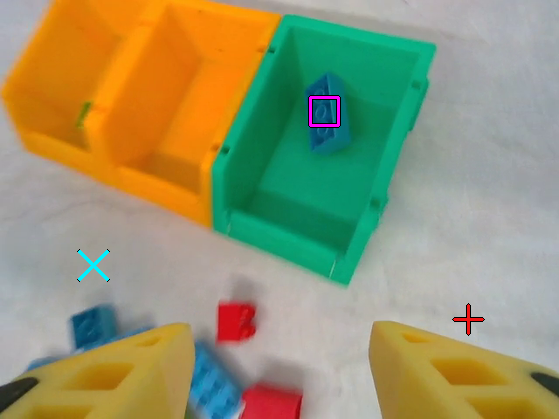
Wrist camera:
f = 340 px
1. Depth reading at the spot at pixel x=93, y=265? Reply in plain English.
In this image, the depth of the spot at pixel x=93, y=265 is roughly 35cm.
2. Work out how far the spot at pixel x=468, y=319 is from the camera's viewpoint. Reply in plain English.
Relative to the camera, the spot at pixel x=468, y=319 sits at a depth of 26cm.
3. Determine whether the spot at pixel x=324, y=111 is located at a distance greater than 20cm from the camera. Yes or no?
Yes.
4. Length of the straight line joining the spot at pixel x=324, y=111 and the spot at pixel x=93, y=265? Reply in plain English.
The vector from the spot at pixel x=324, y=111 to the spot at pixel x=93, y=265 has a length of 27cm.
